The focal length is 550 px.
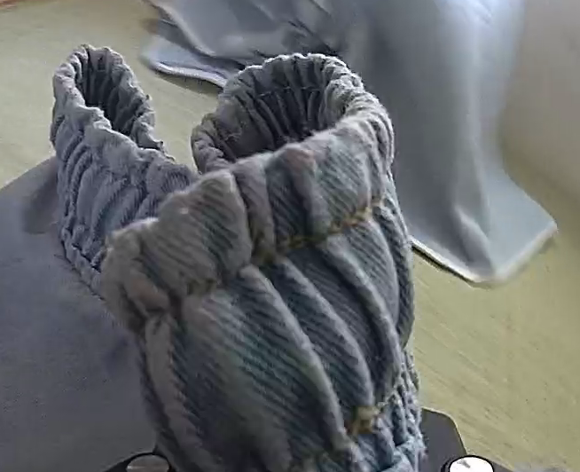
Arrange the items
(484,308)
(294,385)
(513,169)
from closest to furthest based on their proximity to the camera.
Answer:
(294,385)
(484,308)
(513,169)

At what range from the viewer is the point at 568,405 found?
2.108 feet

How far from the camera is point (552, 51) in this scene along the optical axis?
3.632 ft

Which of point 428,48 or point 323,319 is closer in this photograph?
point 323,319

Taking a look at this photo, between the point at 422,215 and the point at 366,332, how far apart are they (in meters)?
0.747

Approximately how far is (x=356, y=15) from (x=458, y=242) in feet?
1.348

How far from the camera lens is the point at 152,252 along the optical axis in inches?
2.52

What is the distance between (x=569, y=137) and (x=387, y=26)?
24.65 inches

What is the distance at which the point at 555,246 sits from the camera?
977 mm

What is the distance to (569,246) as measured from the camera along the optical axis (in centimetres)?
101.4

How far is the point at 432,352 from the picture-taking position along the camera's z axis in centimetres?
60.5

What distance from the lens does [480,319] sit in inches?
27.22

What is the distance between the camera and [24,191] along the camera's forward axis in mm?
179

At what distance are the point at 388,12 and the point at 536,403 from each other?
62.6cm

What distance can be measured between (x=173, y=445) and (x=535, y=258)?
0.949 metres

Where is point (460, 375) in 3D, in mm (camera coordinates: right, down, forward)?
(196, 162, 599)

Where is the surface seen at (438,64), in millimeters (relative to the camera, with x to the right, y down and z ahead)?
(226, -261, 789)

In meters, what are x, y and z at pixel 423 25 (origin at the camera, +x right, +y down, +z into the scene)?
(0.206, -0.326, 0.789)

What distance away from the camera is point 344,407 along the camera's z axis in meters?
0.067

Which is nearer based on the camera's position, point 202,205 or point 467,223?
point 202,205

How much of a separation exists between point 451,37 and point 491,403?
0.535 metres

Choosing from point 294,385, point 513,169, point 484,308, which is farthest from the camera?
point 513,169
